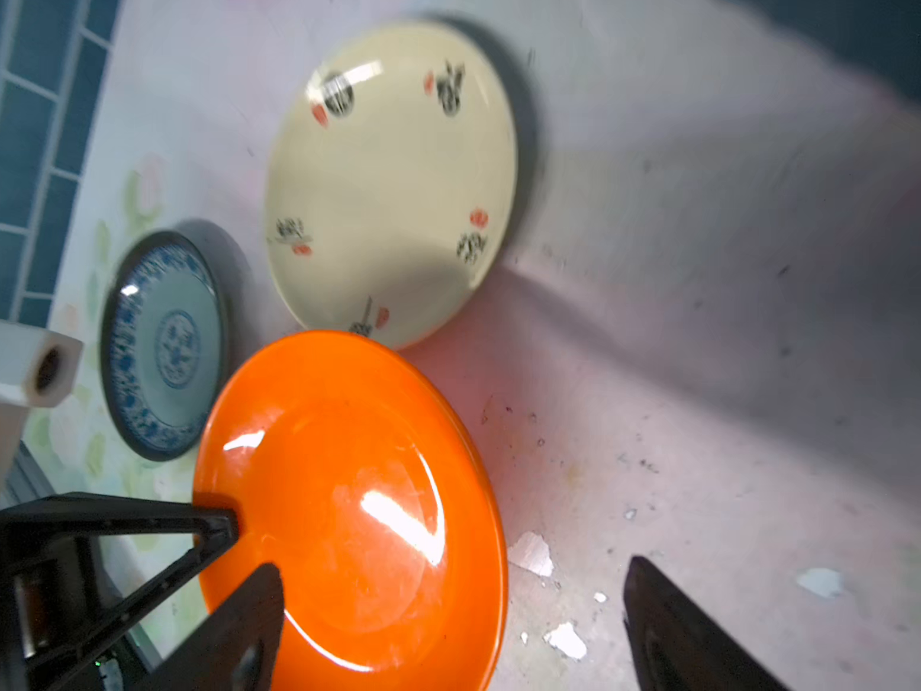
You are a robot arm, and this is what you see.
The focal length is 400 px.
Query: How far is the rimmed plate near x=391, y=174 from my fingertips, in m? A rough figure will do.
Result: About 0.19 m.
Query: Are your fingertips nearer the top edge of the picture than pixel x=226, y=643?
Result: Yes.
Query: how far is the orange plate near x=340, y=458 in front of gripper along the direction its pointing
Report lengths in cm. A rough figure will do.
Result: Looks like 7 cm.
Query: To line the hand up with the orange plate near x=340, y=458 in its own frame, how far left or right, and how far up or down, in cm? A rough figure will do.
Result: Move 5 cm left and 3 cm down.
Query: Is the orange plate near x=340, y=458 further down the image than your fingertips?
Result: No.
